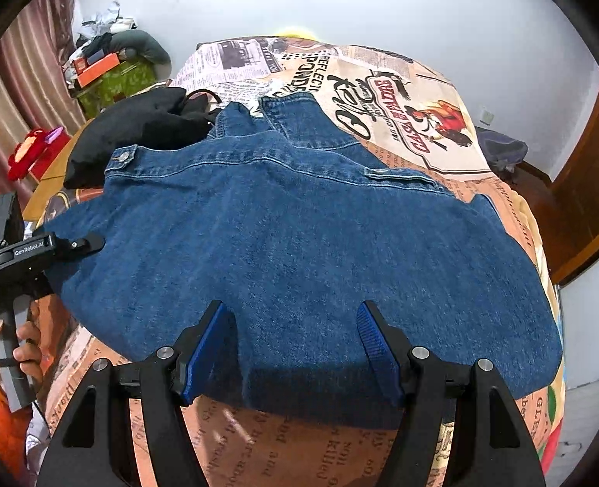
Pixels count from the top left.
Query: Is it the newspaper-print cover at (x=394, y=95) or the large blue denim garment at (x=297, y=238) that's closer to the camera?
Result: the large blue denim garment
Query: Need the camera-distance difference: the black garment at (x=143, y=126) minus point (x=353, y=307). Measure in cm. A rough figure will do.
Result: 10 centimeters
Query: What is the distance between the black garment at (x=143, y=126) and the large blue denim garment at (x=297, y=238), measured point to point, in cm? A rough figure will do.
Result: 25 centimeters
Query: Please tell me the depth of point (x=102, y=157) as seen from the camera. Measure in cm. A rough figure will do.
Result: 23 centimeters
Query: I need to know which of point (x=442, y=82) and point (x=219, y=294) is farther from the camera.
Result: point (x=442, y=82)
Query: Length of the straight line joining the newspaper-print cover at (x=394, y=95) and point (x=353, y=307), in cm? A rough figure will do.
Result: 49 centimeters
Query: Verify: point (x=390, y=297) has smaller depth from the camera than point (x=313, y=392).
Result: no
Query: Say the depth of point (x=229, y=356). Measure in cm. A rough figure will do.
Result: 11 centimeters
